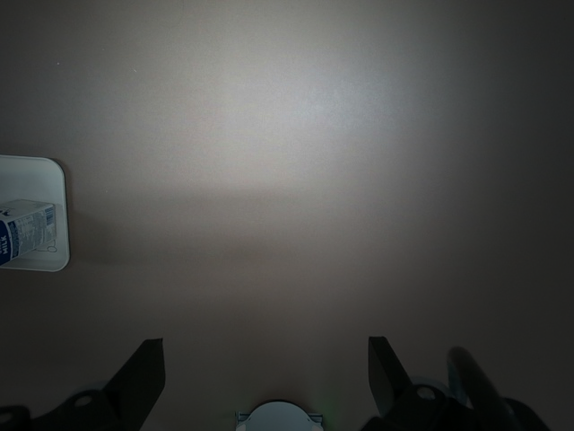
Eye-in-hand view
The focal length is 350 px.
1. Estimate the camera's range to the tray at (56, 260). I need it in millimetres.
671 mm.
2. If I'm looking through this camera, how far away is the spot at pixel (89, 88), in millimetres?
603 mm.
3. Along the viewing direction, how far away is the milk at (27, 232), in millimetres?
581 mm.
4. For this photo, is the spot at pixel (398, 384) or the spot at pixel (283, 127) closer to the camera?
The spot at pixel (398, 384).
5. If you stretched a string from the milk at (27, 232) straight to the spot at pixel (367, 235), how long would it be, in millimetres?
593 mm.
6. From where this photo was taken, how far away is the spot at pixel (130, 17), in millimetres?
576 mm.
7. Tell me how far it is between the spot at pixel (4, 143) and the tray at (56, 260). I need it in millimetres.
234 mm.
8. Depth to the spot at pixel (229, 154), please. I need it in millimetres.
623 mm.
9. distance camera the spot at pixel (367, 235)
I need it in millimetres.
650 mm.
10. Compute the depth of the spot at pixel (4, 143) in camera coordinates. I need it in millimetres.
629 mm.
